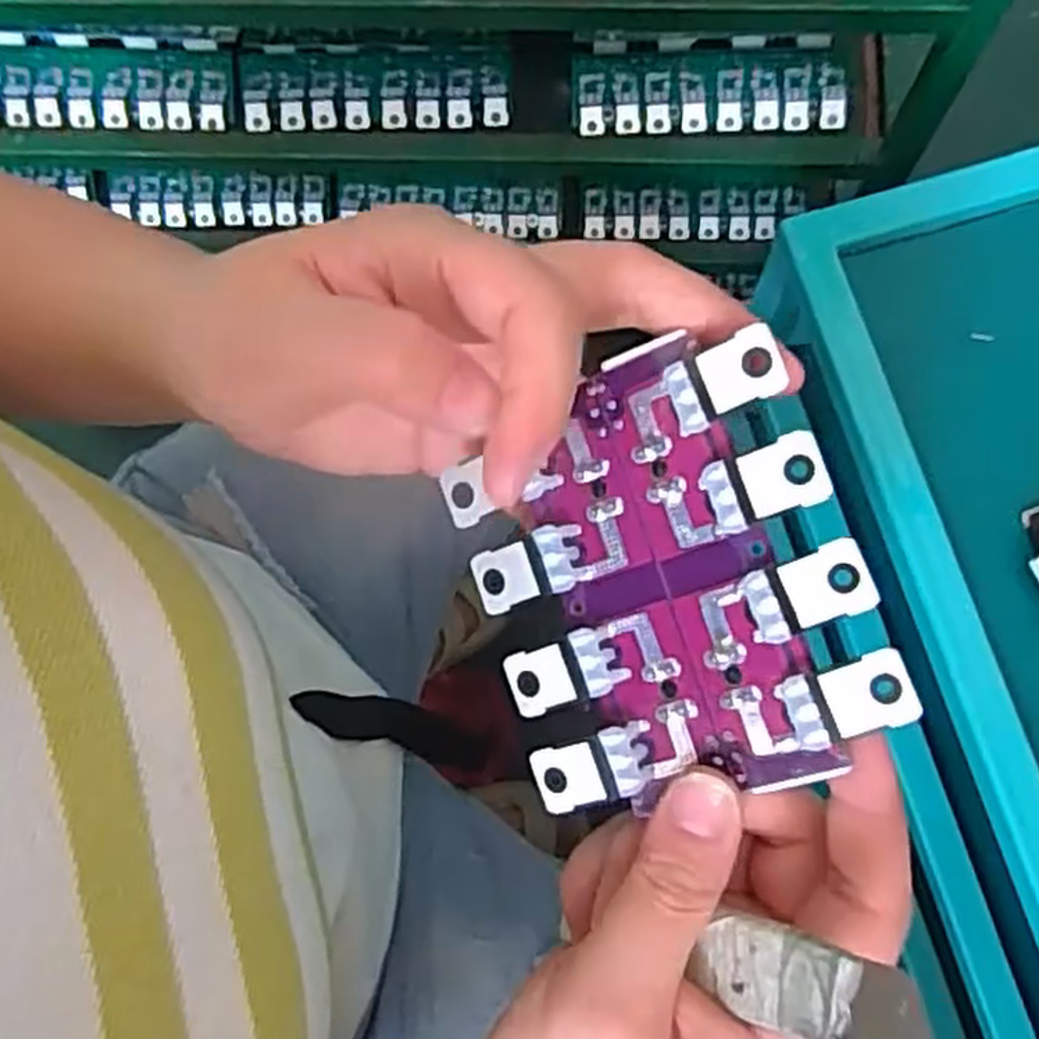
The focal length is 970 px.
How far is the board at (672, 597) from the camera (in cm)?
22.7
